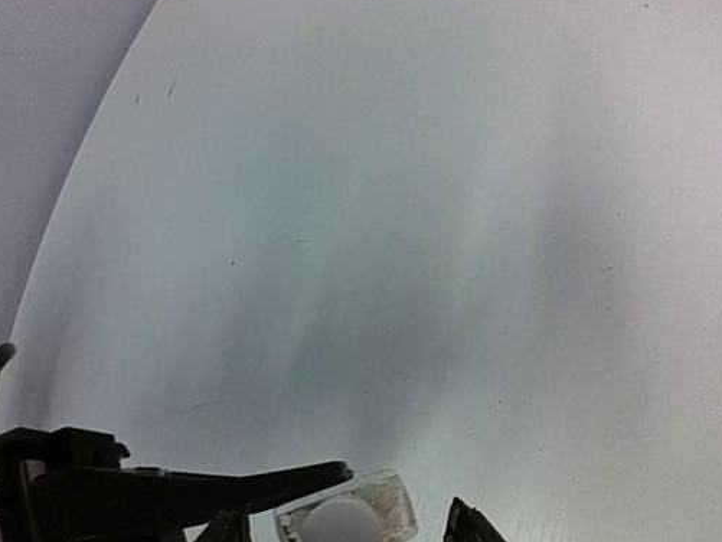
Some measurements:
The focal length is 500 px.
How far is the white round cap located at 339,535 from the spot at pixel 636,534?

Close to 21.3 cm.

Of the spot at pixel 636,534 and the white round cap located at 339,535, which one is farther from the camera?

I think the spot at pixel 636,534.

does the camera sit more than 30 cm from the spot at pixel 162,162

Yes

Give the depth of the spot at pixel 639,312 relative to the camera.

Its depth is about 26.2 cm.

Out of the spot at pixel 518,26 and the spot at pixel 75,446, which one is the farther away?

The spot at pixel 518,26 is deeper.

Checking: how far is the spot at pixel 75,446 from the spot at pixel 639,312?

It's about 28.8 cm.

